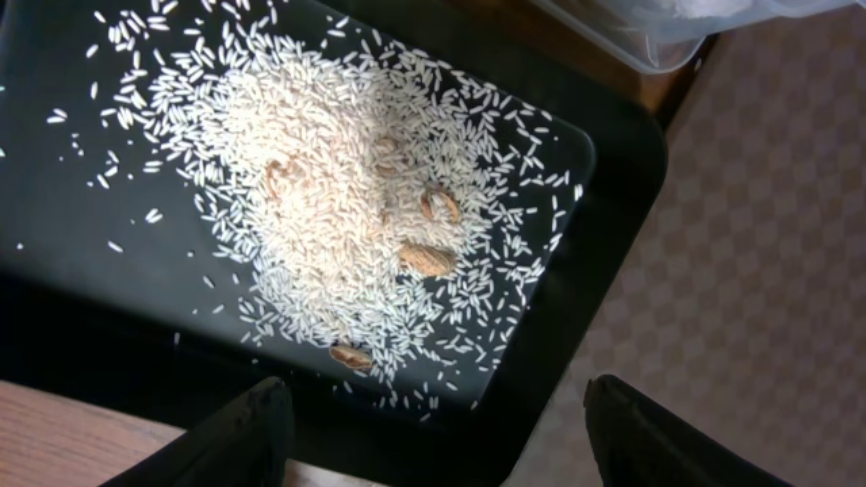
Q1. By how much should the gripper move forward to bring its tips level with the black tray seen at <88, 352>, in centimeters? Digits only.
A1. 7.2

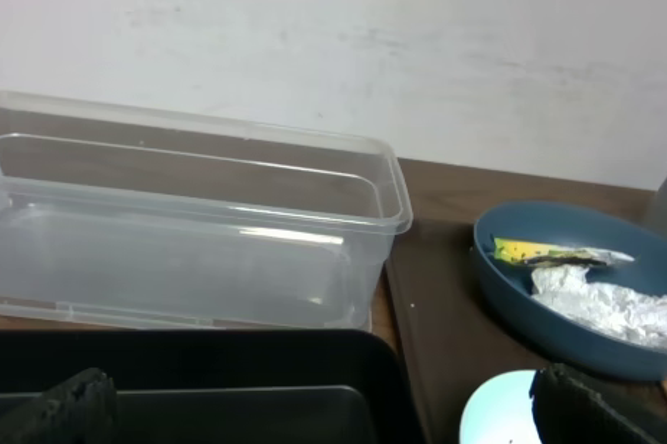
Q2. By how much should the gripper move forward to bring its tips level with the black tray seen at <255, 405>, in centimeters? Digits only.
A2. 12.7

